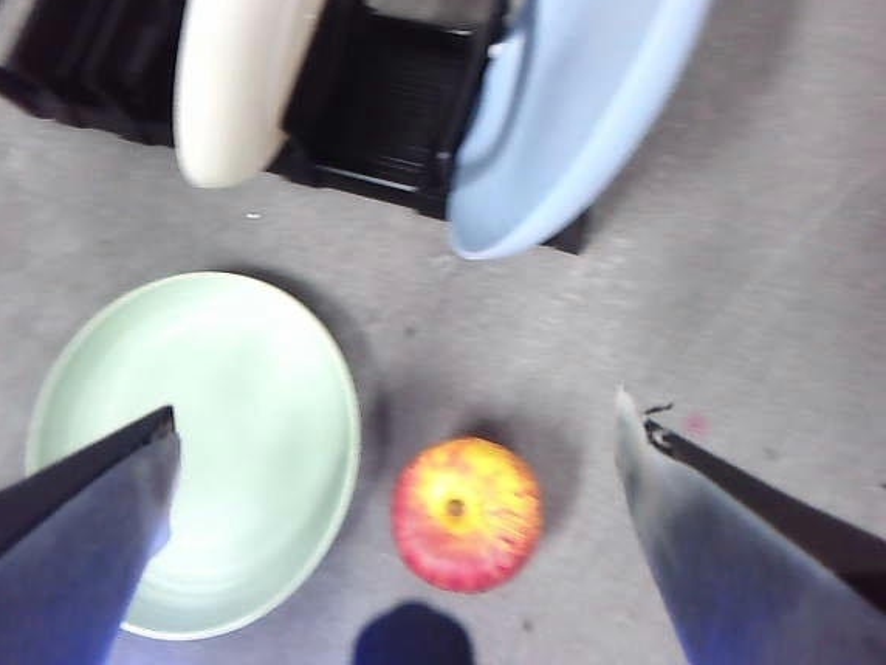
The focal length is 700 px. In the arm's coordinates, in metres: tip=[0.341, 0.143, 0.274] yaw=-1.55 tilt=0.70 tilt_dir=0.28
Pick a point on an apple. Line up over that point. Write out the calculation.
Apple: at (467, 513)
Spot straight below the gripper: (486, 473)
Error right in the image: about -0.008 m
Error up in the image: about -0.018 m
Image right, in the arm's axes = (cos(yaw), sin(yaw)) = (cos(-1.55), sin(-1.55)) = (0.021, -1.000)
Image up, in the arm's axes = (-sin(yaw), cos(yaw)) = (1.000, 0.021)
Move = error right * image right + error up * image up = -0.008 * (0.021, -1.000) + (-0.018) * (1.000, 0.021) = (-0.018, 0.008) m
New position = tip + move = (0.341, 0.143) + (-0.018, 0.008) = (0.323, 0.151) m
Length of the move = sqrt((-0.018)^2 + 0.008^2) = 0.01970 m
Lined up before the move (within 0.02 m)? 0.01970 < 0.02, so yes
